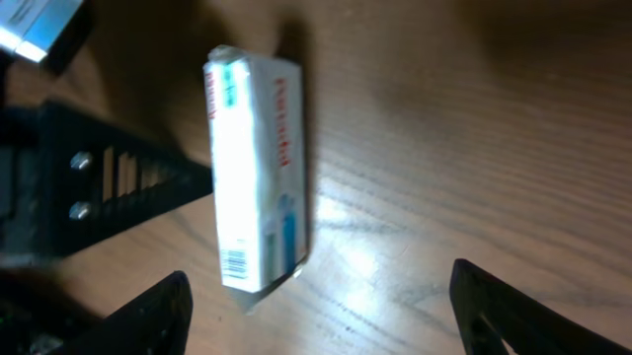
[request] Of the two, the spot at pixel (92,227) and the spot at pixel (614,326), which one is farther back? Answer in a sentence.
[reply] In terms of distance to the camera, between the spot at pixel (92,227) and the spot at pixel (614,326) the larger belongs to the spot at pixel (614,326).
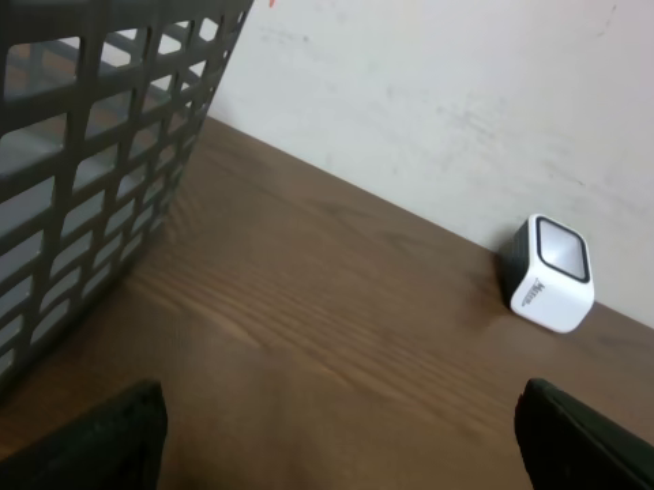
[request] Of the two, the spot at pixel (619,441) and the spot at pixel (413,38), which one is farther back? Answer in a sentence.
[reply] In terms of distance to the camera, between the spot at pixel (619,441) and the spot at pixel (413,38) the larger belongs to the spot at pixel (413,38).
